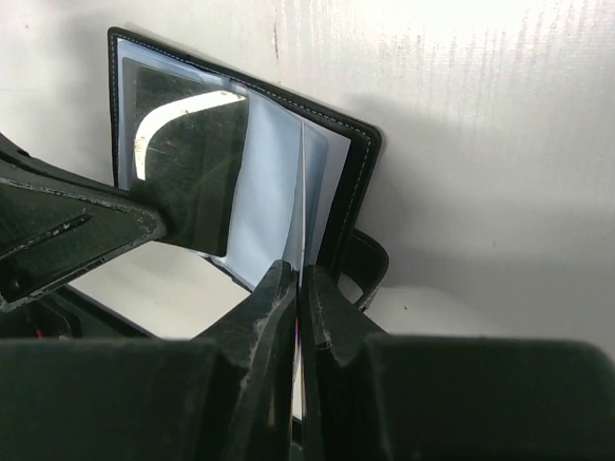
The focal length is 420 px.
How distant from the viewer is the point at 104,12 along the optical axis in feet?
0.694

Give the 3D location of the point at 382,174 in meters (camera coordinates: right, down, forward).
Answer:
(0.027, -0.020, 0.149)

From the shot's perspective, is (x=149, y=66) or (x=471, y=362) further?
(x=149, y=66)

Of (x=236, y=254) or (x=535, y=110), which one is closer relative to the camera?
(x=535, y=110)

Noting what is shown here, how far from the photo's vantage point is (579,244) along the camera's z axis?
0.119m

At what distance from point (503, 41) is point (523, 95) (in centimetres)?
1.6

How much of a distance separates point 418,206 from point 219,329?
0.087 metres

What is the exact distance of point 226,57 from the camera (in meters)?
0.173

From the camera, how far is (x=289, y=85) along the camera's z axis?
0.523 ft

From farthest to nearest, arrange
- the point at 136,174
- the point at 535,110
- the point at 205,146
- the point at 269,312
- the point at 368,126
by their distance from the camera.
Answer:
1. the point at 136,174
2. the point at 205,146
3. the point at 368,126
4. the point at 535,110
5. the point at 269,312

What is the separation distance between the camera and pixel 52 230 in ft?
0.628

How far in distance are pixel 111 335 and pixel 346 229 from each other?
26.2 cm

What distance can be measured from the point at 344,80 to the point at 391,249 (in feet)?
0.210

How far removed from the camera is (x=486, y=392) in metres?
0.031

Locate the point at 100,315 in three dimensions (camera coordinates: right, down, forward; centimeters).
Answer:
(-16.9, 7.0, 33.7)

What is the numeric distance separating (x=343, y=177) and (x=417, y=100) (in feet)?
0.118

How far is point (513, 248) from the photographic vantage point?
0.130 m

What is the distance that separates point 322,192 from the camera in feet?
0.504

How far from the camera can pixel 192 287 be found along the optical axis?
24.4cm

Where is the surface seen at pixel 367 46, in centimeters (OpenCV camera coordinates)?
(2.0, -6.1, 13.6)

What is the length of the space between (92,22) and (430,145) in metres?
0.199

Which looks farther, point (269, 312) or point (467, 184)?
point (467, 184)

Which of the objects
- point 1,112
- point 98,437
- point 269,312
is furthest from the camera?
point 1,112
